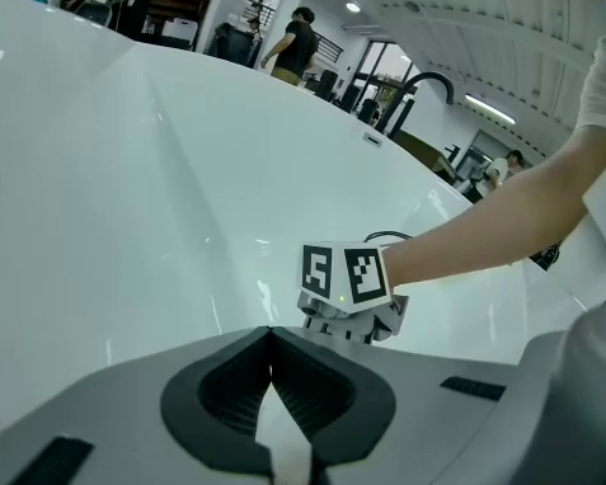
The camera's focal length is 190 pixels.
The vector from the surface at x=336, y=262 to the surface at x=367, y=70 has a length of 953.6 centimetres.
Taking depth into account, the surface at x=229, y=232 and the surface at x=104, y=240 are 31.5 centimetres apart.
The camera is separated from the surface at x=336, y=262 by 20.0 centimetres.
